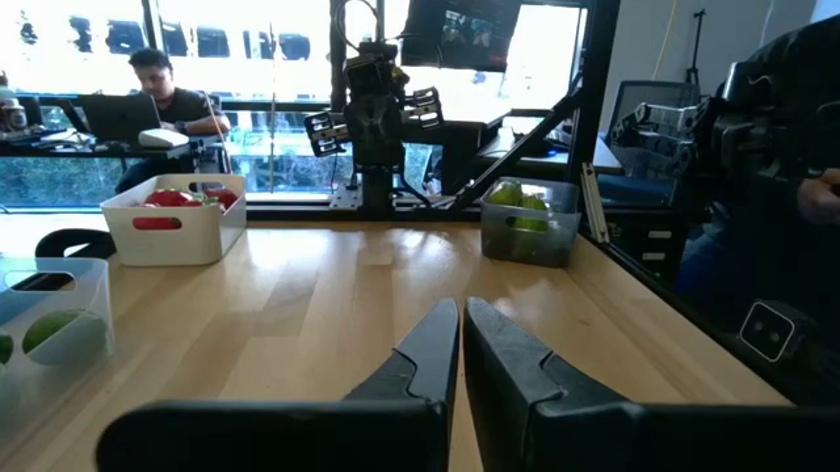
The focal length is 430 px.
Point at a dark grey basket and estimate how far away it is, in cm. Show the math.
Location: (541, 248)
Edge pixels: (481, 216), (578, 227)
Size in the image = sqrt((578 - 481)^2 + (227 - 216)^2) = 98 px
Physical size: about 13.2 cm
Depth = focal length * physical size / size in the image = 430 * 13.2 / 98 = 57.9 cm
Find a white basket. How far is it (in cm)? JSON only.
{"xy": [193, 244], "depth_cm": 55.6}
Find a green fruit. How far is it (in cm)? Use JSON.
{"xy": [57, 320], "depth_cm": 34.2}
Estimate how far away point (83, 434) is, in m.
0.295
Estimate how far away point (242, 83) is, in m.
3.295
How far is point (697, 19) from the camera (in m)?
3.195
